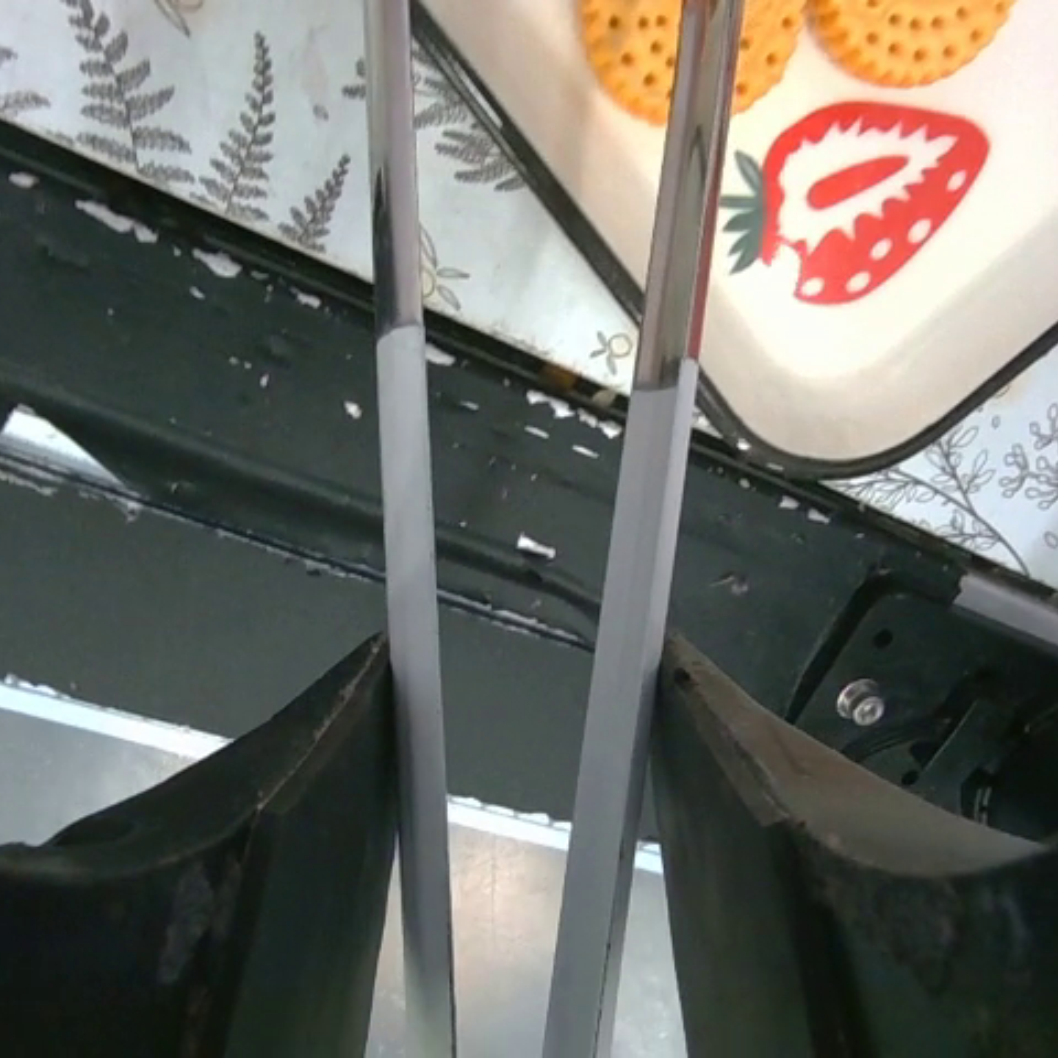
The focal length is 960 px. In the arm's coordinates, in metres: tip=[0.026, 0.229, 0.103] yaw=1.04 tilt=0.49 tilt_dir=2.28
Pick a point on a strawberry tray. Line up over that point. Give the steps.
Strawberry tray: pixel (948, 210)
Where the gripper would land: (464, 455)
Error right in the picture ≈ 0.121 m
Error up in the picture ≈ 0.057 m
Picture right, in the arm's axes = (cos(yaw), sin(yaw)) = (cos(1.04), sin(1.04)) = (0.506, 0.862)
Picture up, in the arm's axes = (-sin(yaw), cos(yaw)) = (-0.862, 0.506)
Move = error right × picture right + error up × picture up = 0.121 × (0.506, 0.862) + 0.057 × (-0.862, 0.506) = (0.012, 0.133) m
Goal = tip + move = (0.026, 0.229) + (0.012, 0.133) = (0.038, 0.362) m
Distance to move = √(0.012² + 0.133²) = 0.134 m
Already lined up (within 0.02 m)? 0.134 ≥ 0.02, so no
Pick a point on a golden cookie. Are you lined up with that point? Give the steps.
Golden cookie: pixel (618, 56)
Where the gripper would land: (464, 455)
Error right in the picture ≈ 0.034 m
Error up in the picture ≈ 0.090 m
Picture right, in the arm's axes = (cos(yaw), sin(yaw)) = (cos(1.04), sin(1.04)) = (0.506, 0.862)
Picture up, in the arm's axes = (-sin(yaw), cos(yaw)) = (-0.862, 0.506)
Move = error right × picture right + error up × picture up = 0.034 × (0.506, 0.862) + 0.090 × (-0.862, 0.506) = (-0.060, 0.075) m
Goal = tip + move = (0.026, 0.229) + (-0.060, 0.075) = (-0.034, 0.304) m
Distance to move = √((-0.060)² + 0.075²) = 0.096 m
Lined up (within 0.02 m)? 0.096 ≥ 0.02, so no
